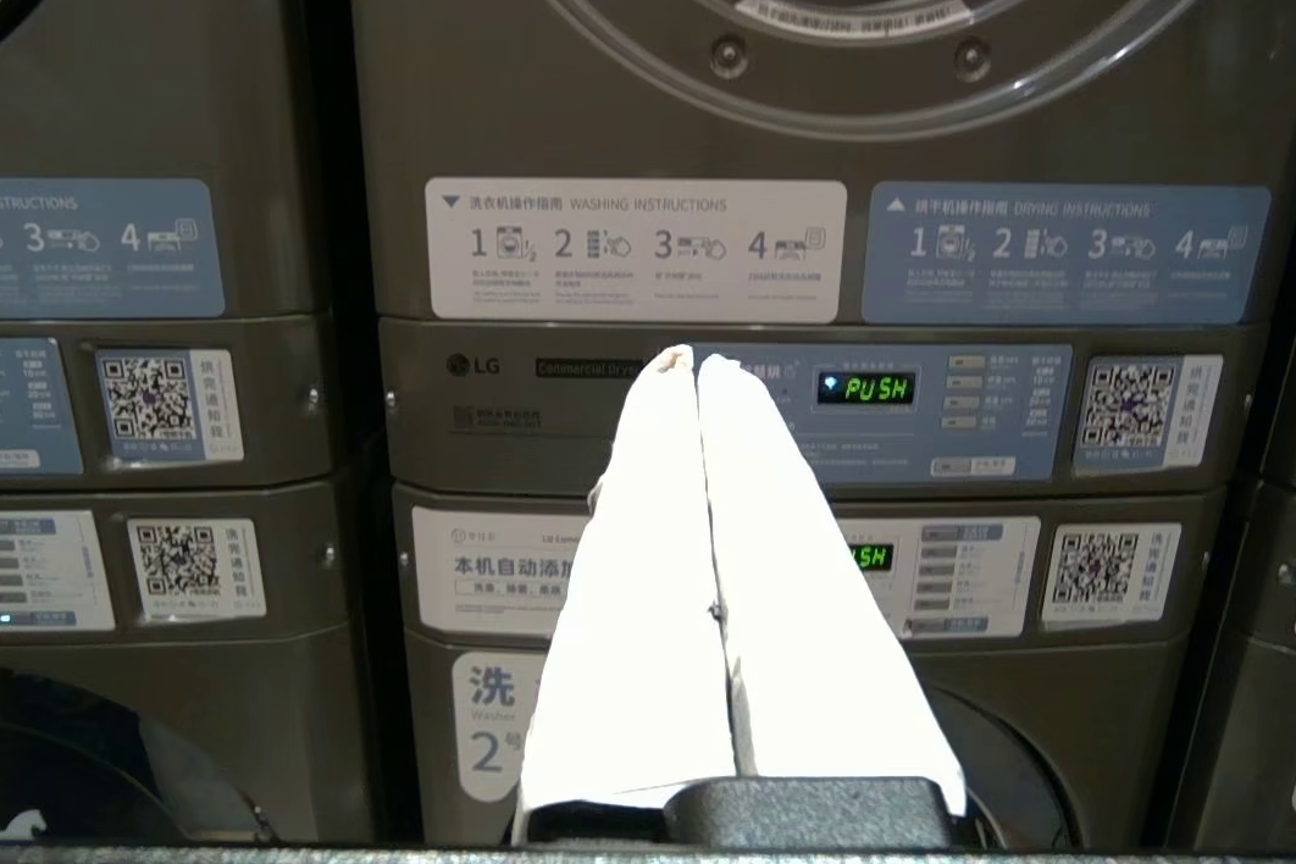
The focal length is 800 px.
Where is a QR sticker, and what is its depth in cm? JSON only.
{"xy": [1128, 398], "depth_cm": 59.0}
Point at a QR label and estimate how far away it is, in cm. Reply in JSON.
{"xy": [195, 554], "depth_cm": 62.9}
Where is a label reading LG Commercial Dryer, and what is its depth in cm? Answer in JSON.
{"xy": [558, 249], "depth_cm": 55.1}
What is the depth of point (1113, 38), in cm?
52.4
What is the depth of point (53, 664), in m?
0.650
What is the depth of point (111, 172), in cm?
54.3
